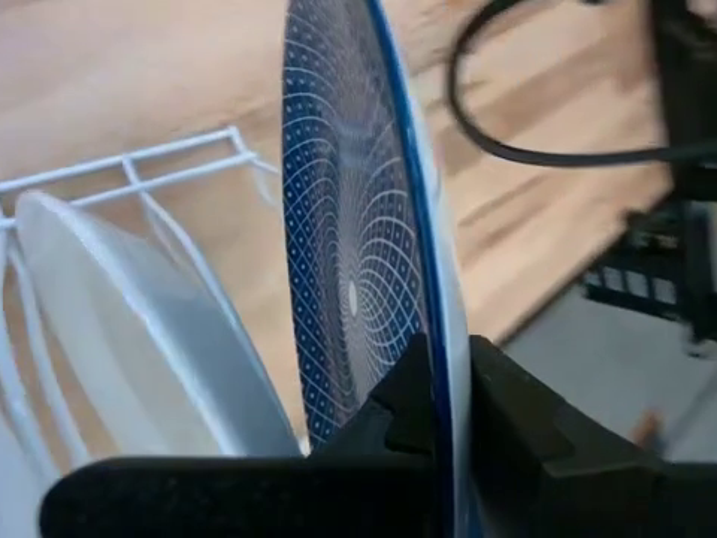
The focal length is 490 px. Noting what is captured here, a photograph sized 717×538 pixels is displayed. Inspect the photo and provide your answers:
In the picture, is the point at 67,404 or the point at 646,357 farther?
the point at 646,357

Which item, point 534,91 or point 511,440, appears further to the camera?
point 534,91

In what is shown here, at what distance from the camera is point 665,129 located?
61.7 centimetres

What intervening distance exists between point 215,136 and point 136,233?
0.273 feet

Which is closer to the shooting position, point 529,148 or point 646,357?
point 529,148

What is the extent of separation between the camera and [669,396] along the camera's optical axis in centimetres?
212.5

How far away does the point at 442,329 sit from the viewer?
7.8cm

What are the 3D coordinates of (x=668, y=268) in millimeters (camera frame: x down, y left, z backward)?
(-1, -468, -696)

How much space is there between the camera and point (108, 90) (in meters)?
0.30

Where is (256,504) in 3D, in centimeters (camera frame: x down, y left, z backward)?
(1.7, 0.8, -3.6)

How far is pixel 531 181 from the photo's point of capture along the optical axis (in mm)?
502

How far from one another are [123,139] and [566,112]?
1.427ft

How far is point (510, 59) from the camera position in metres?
0.46

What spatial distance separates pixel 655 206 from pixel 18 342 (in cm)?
70.7

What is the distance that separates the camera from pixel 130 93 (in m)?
0.31

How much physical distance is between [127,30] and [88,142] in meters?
0.07

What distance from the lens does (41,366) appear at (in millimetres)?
306
